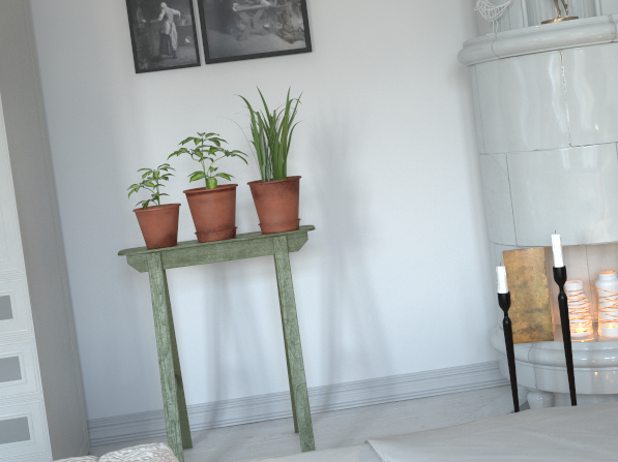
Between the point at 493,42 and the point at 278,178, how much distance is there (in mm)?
836

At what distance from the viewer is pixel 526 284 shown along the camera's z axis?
3047 mm

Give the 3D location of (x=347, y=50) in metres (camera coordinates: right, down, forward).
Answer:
(0.15, -0.71, 3.56)

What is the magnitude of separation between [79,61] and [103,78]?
0.36ft

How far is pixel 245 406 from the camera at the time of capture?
3640mm

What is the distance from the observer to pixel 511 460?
1346 millimetres

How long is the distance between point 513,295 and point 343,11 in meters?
1.29

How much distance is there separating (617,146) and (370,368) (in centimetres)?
136

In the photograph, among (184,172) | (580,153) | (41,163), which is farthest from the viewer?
(184,172)

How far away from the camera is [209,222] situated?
305cm

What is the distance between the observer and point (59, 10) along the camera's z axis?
3.45 meters

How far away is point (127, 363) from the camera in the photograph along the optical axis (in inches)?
142

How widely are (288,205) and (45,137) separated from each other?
974mm

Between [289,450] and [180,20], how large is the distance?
1.65 metres

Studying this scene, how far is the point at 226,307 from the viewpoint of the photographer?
11.9 feet

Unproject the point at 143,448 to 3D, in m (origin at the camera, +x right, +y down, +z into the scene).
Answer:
(-0.28, 0.37, 1.59)

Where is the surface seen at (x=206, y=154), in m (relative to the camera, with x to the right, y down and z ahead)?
(-0.40, -0.30, 3.55)

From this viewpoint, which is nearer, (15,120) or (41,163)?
(15,120)

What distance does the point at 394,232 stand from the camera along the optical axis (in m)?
3.65

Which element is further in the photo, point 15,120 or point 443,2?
point 443,2

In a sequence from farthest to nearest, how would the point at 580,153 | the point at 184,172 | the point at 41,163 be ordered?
the point at 184,172
the point at 41,163
the point at 580,153

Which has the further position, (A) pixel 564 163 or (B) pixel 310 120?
(B) pixel 310 120

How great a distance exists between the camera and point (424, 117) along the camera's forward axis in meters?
3.61
